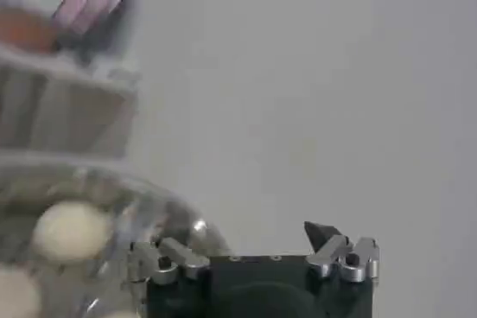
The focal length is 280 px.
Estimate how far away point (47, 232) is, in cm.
29.9
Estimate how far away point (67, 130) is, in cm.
90.4
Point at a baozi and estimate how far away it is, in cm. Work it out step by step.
Position in the image: (72, 232)
Endpoints: (72, 201), (72, 262)
Size in the image = 262 - 201 = 61 px
True size ≈ 6.6 cm
Distance = focal length · true size / size in the image = 280 · 6.6 / 61 = 30.3 cm
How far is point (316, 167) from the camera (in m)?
0.492
